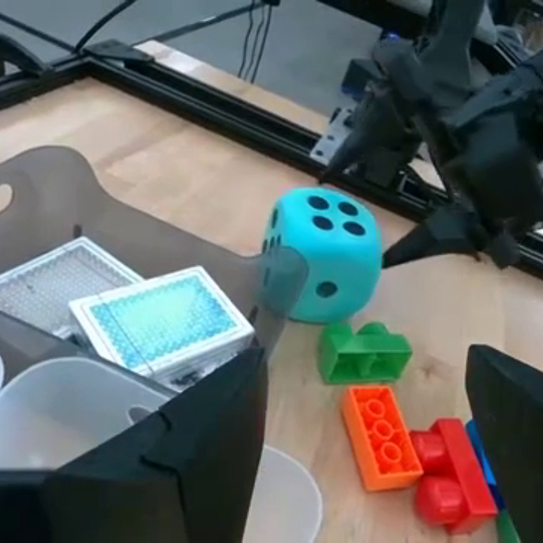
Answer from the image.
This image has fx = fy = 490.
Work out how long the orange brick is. 6.8 cm
